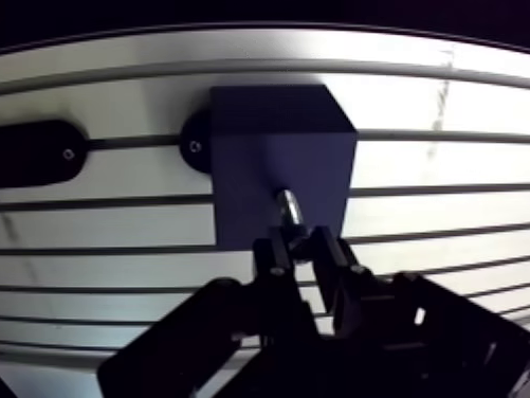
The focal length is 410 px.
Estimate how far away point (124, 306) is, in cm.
37.4
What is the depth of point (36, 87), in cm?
24.6
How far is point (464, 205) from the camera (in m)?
0.315
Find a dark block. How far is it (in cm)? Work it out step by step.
Pixel: (278, 138)
Endpoints: (209, 168), (352, 164)
Span in pixels = sqrt((352 - 209)**2 + (168 - 164)**2) = 143 px
True span ~ 7.4 cm
Depth = focal length * true span / span in pixels = 410 * 7.4 / 143 = 21.2 cm
